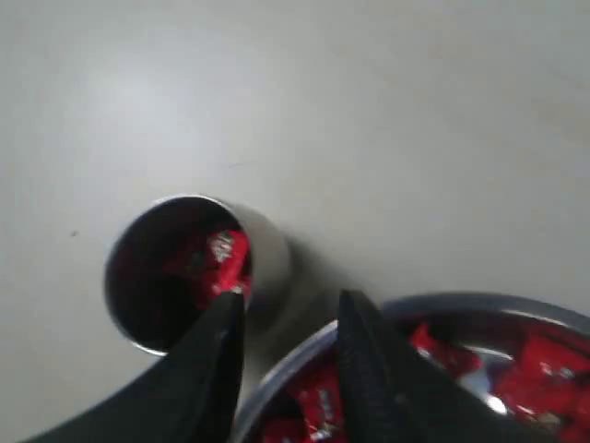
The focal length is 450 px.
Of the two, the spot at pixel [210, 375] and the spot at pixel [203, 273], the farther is the spot at pixel [203, 273].
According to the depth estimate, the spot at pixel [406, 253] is 23.8 cm from the camera.
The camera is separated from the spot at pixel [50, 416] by 26.8 cm.
